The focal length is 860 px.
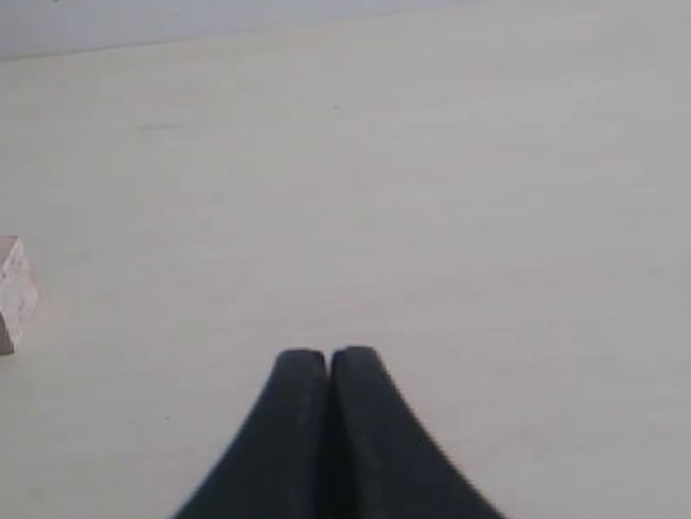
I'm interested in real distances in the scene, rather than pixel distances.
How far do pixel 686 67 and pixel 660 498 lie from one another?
1.124 ft

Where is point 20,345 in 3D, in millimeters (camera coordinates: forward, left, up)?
(398, 148, -39)

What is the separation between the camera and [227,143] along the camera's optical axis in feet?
1.74

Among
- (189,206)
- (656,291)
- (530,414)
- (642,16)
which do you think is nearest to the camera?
(530,414)

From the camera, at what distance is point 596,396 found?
35.5 cm

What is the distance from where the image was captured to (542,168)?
0.48 meters

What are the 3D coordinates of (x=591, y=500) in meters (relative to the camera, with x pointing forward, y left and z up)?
(0.319, -0.086, -0.084)

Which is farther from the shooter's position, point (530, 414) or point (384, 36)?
point (384, 36)

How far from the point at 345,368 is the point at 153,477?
0.25 meters

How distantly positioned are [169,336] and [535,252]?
0.18 m

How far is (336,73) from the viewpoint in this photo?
23.43 inches

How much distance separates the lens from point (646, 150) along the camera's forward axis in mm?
493

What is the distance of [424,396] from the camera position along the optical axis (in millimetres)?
360

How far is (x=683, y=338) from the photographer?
0.38 m

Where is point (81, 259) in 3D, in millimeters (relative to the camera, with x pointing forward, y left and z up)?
(445, 136, 0)

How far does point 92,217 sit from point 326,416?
40.1cm

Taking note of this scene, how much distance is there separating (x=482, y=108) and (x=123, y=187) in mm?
226

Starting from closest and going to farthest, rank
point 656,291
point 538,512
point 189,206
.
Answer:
point 538,512
point 656,291
point 189,206

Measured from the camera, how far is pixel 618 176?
1.556 feet

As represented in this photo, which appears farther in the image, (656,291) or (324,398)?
(656,291)

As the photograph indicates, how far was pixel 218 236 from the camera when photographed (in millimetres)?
453

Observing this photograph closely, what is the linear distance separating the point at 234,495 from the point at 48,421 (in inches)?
11.91

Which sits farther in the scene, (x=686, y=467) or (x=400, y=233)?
(x=400, y=233)
